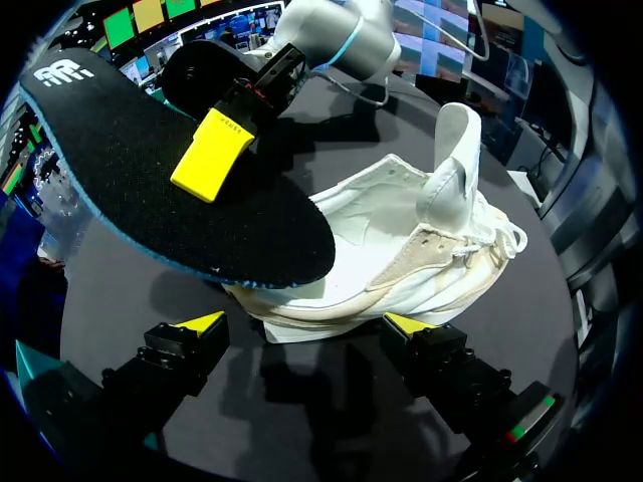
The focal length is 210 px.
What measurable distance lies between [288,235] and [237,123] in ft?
0.205

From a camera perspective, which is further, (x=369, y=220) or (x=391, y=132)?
(x=391, y=132)

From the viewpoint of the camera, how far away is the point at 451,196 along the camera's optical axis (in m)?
0.081

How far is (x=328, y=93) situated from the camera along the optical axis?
47.8 cm

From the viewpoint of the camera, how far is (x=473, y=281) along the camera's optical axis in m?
0.139

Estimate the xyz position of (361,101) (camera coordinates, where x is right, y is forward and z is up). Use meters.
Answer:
(0.118, 0.435, 0.337)

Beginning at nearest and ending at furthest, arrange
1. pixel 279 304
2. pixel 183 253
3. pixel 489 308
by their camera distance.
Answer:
pixel 183 253
pixel 279 304
pixel 489 308

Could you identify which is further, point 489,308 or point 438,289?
point 489,308

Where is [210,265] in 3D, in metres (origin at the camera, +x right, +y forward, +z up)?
(-0.035, 0.067, -0.009)

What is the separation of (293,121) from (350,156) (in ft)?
0.567

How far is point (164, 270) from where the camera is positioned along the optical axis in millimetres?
226

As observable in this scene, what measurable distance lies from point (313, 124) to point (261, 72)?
28.8 cm

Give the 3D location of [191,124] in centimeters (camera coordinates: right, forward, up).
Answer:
(-6.5, 8.8, 6.2)

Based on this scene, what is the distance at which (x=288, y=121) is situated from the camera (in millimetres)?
395

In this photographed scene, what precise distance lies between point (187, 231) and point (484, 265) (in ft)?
0.693

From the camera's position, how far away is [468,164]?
0.068m

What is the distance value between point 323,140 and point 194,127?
0.941 feet

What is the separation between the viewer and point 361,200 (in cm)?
14.4

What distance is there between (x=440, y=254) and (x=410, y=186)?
2.00 inches

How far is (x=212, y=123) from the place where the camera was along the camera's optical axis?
7.8 cm

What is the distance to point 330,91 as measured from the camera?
19.19 inches

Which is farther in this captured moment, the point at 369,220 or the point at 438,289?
the point at 369,220

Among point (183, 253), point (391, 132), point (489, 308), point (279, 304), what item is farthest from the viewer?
point (391, 132)
